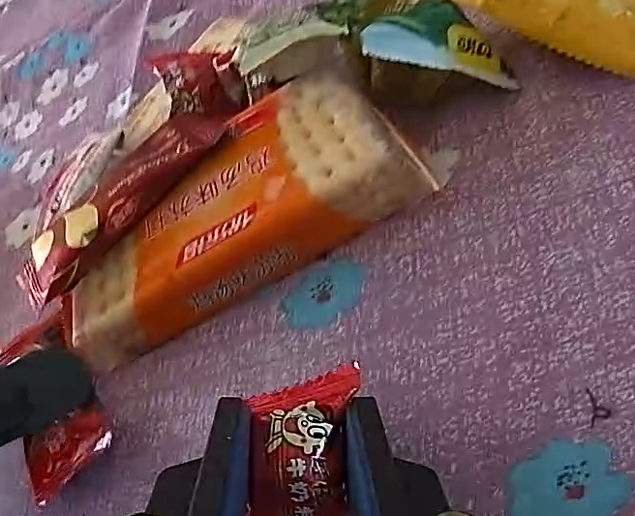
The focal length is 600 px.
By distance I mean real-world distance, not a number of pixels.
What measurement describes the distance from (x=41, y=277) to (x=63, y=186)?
2.11 inches

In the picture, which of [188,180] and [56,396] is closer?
[56,396]

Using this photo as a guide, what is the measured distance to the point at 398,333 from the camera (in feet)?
0.470

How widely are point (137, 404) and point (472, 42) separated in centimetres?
14.6

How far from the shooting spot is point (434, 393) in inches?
5.14

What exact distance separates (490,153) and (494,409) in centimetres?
7.4

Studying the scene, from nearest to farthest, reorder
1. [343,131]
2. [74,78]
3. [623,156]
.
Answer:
[623,156], [343,131], [74,78]

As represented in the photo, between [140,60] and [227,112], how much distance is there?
0.109 m

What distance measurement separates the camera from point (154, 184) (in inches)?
7.05

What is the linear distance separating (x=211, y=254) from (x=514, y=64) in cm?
11.2

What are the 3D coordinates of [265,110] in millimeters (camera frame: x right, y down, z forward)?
(-16, -47, 185)

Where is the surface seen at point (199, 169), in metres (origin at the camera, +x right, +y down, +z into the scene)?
(-0.036, -0.027, 0.182)

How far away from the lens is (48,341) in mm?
180

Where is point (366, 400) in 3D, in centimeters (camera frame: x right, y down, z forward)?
(1.0, 2.8, 11.4)

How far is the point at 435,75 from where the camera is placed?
16.8cm

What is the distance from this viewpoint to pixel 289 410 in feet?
0.375

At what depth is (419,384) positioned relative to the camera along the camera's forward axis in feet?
0.438

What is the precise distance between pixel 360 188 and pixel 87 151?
0.123 m

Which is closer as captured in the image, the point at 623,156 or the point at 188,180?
the point at 623,156

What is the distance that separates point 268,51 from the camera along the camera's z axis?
0.175 metres

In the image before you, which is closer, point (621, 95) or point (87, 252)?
point (621, 95)

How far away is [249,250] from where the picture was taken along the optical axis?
0.160 metres

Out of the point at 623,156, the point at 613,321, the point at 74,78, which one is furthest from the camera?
the point at 74,78
